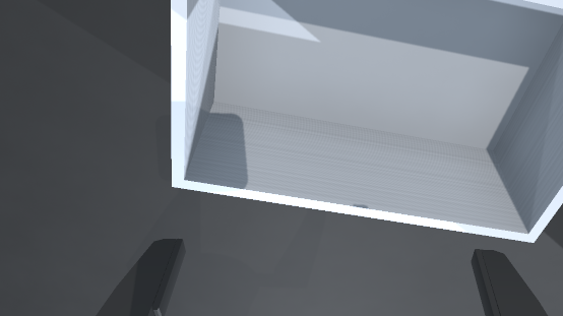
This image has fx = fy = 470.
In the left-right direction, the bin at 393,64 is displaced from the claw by 3.6 cm to the right.
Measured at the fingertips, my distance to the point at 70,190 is 30.1 cm.
